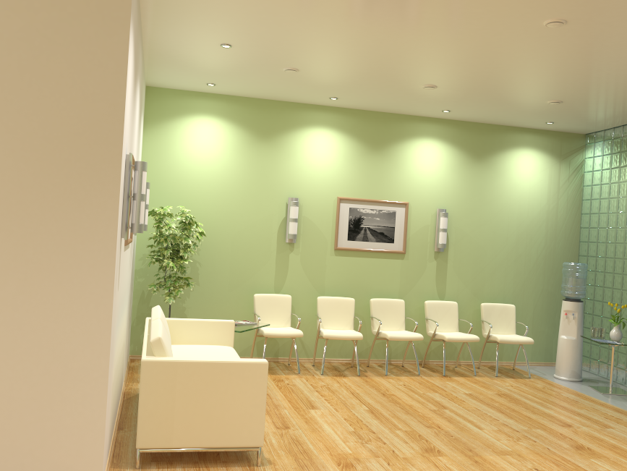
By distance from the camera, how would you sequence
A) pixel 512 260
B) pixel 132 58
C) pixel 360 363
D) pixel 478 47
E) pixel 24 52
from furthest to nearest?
pixel 512 260 → pixel 360 363 → pixel 478 47 → pixel 132 58 → pixel 24 52

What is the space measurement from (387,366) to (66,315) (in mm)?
5385

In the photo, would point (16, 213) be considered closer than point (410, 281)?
Yes

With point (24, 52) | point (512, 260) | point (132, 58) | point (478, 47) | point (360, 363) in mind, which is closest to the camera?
point (24, 52)

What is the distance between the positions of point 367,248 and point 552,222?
9.20ft

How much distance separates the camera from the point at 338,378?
24.7 feet

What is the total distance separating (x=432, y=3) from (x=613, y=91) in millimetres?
3161

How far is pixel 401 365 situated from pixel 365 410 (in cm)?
244

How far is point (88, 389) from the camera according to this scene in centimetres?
381

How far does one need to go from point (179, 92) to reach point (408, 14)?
12.8 ft

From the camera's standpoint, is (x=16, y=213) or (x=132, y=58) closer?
(x=16, y=213)

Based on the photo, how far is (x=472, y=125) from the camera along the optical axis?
29.1ft

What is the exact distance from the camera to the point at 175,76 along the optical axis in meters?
7.24

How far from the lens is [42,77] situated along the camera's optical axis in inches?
147

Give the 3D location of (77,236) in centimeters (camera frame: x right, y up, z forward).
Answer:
(-140, 0, 379)

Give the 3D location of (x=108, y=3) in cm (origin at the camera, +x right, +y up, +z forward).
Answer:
(-122, 138, 381)

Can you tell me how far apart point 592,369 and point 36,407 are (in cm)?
749

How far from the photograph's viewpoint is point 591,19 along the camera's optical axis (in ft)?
15.5

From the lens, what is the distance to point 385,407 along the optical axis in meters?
6.33

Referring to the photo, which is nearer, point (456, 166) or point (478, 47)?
point (478, 47)

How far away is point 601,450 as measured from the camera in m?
5.41

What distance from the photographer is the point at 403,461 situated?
15.8 feet

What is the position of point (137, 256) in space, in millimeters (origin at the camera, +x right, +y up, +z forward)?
(-2154, -257, 7830)
